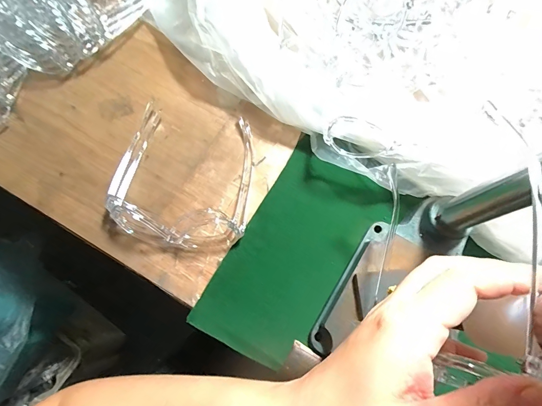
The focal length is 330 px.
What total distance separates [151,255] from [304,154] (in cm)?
20.1

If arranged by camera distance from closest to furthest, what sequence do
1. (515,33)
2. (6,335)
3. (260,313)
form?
(260,313) < (515,33) < (6,335)

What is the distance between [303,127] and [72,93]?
271 mm

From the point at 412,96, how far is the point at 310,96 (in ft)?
0.419

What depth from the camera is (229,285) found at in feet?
1.114

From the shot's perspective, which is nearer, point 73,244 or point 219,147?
point 219,147

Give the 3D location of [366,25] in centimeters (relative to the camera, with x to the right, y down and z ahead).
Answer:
(10.8, -20.1, 36.6)

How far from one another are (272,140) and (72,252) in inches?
21.58

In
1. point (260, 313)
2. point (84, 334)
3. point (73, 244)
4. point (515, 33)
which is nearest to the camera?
point (260, 313)

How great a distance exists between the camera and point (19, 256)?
622mm

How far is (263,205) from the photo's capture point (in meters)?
0.365

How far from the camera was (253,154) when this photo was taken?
14.89 inches

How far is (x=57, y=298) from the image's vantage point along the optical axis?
29.71 inches

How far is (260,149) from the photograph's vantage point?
382 mm

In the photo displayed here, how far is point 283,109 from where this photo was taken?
13.96 inches

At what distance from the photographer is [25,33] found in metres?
0.391

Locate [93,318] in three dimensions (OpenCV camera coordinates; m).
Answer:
(-0.445, 0.291, 0.843)

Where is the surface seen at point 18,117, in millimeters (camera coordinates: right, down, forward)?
(-289, -98, 385)

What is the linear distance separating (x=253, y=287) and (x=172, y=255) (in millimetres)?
94

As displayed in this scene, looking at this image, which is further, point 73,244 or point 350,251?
point 73,244

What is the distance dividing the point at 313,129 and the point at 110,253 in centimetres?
25.6

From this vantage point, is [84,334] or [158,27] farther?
[84,334]

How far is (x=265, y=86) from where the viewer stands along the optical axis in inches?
13.98
